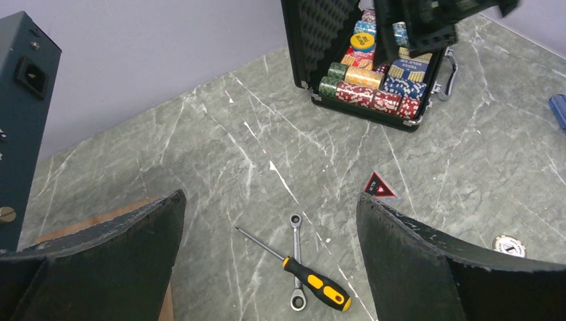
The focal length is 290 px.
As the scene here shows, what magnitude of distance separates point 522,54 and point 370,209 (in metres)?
0.686

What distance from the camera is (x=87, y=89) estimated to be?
1.832ft

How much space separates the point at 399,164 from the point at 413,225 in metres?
0.419

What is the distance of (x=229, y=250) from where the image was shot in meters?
0.450

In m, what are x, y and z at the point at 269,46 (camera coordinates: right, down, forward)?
(-0.031, -0.273, 0.680)

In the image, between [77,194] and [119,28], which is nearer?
[119,28]

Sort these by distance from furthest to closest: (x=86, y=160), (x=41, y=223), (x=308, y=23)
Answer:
(x=86, y=160), (x=41, y=223), (x=308, y=23)

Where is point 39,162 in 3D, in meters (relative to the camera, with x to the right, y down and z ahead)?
(-0.514, 0.001, 0.601)

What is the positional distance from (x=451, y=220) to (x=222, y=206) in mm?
361

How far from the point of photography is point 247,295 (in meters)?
0.411

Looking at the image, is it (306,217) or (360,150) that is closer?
(306,217)

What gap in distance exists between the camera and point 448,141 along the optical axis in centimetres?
49.9

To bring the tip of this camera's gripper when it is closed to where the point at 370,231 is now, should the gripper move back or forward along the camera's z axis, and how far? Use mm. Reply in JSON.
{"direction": "back", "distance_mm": 25}

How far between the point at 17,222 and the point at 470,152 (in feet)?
1.884

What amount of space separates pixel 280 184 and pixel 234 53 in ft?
1.111

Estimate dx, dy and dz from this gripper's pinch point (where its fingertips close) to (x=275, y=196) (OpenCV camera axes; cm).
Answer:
(-0.5, 4.1, 33.9)

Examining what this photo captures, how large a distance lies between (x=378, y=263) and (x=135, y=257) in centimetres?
8.9

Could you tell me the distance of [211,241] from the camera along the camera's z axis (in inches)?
18.19

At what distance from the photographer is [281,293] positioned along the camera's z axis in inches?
16.01

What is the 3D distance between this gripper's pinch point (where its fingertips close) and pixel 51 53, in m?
0.278

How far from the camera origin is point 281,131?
560 mm

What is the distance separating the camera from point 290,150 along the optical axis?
1.750ft

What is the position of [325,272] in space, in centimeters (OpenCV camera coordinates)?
(6.2, 15.8, 41.4)

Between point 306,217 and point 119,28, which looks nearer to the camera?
point 306,217

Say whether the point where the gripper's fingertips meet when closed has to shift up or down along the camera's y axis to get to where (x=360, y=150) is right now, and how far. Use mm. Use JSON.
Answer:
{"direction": "up", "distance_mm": 39}

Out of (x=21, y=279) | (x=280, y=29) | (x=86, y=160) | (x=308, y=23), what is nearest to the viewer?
(x=21, y=279)

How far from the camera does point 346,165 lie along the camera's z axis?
50.1 centimetres
